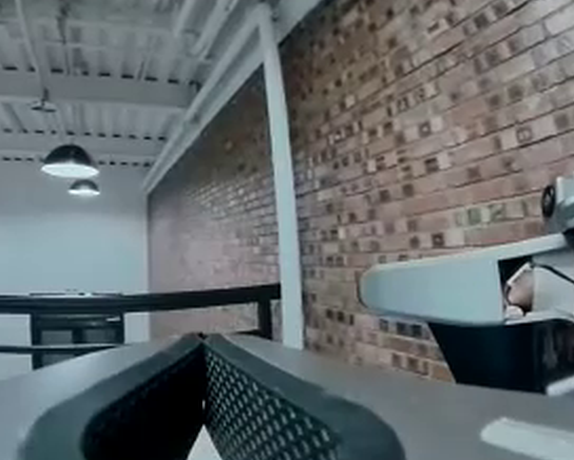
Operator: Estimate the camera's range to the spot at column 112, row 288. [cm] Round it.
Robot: 575 centimetres
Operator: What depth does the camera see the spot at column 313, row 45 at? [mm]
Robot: 1506 millimetres
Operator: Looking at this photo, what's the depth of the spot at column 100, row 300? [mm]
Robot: 1230 millimetres
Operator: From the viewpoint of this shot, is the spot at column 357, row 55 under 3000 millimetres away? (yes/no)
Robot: yes
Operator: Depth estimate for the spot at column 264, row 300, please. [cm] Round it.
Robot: 166 centimetres
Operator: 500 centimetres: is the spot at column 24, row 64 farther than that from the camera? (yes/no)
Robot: no
